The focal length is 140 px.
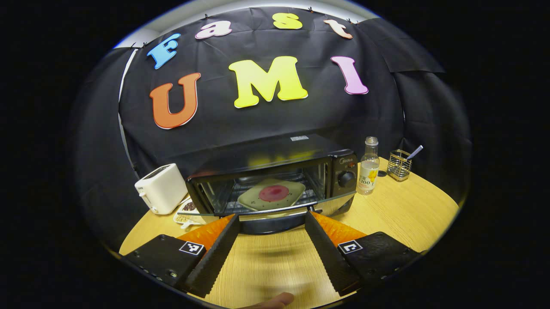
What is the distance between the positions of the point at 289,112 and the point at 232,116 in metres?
0.255

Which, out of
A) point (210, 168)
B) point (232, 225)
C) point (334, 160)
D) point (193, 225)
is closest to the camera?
point (232, 225)

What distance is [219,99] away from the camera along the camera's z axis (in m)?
0.539

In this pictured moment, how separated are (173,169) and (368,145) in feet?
2.255

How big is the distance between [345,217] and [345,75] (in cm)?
76.3

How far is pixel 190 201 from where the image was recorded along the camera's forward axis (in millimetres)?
418

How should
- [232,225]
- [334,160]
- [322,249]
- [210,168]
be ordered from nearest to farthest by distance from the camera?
[322,249], [232,225], [334,160], [210,168]

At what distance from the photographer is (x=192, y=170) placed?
0.582 meters

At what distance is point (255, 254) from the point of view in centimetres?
22.0

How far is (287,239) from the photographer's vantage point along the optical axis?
0.257 metres

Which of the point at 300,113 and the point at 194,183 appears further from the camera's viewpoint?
the point at 300,113

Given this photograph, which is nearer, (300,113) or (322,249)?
(322,249)

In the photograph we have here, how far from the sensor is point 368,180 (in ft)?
1.082

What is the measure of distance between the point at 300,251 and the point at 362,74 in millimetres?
975

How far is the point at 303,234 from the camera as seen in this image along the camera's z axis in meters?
0.263

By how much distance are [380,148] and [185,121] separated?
1136 mm

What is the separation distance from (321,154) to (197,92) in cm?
62.9

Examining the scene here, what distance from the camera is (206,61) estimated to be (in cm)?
47.2

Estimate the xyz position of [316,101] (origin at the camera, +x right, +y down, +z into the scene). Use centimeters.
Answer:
(20.7, -30.2, 58.2)

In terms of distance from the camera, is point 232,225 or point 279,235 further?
point 279,235

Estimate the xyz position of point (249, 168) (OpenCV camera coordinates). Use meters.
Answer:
(-0.038, 0.021, 0.215)

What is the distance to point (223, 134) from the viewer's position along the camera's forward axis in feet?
1.885

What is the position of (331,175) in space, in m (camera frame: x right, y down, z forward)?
(0.104, 0.037, 0.228)
